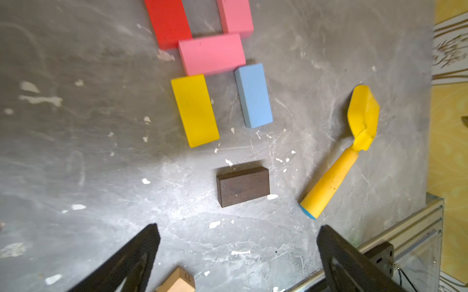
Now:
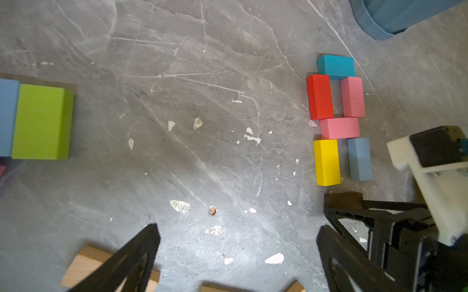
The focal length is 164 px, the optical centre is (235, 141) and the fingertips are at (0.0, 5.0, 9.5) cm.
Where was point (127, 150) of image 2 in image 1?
out of view
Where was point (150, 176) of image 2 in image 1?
out of view
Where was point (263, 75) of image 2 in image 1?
out of view
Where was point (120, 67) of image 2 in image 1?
out of view
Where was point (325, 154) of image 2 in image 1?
[182, 100]
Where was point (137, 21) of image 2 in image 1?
out of view
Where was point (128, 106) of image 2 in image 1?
out of view
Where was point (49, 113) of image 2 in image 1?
out of view
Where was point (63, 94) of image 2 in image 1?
out of view
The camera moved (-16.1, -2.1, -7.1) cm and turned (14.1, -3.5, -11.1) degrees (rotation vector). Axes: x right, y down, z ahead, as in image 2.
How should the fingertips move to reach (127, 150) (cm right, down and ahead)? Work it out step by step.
In image 1: out of view, so can't triangulate
Estimated depth ≈ 17.1 cm
Right of the camera = (x - centre x) × depth / focal length = (127 - 235) × 17.1 / 164 = -11.3 cm
Down from the camera = (y - centre y) × depth / focal length = (150 - 141) × 17.1 / 164 = 0.9 cm
From the fingertips = (right, down, depth) - fingertips = (-11.3, 0.9, 17.1) - (0.0, 5.0, 9.5) = (-11.3, -4.1, 7.6) cm
Would the fingertips close on that exact spot? no
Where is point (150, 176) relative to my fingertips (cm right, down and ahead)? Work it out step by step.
In image 1: out of view, so can't triangulate
Estimated depth ≈ 17.5 cm
Right of the camera ≈ -9.1 cm
Down from the camera ≈ 3.5 cm
From the fingertips = (right, down, depth) - fingertips = (-9.1, 3.5, 17.5) - (0.0, 5.0, 9.5) = (-9.1, -1.5, 8.0) cm
Would the fingertips close on that exact spot? no
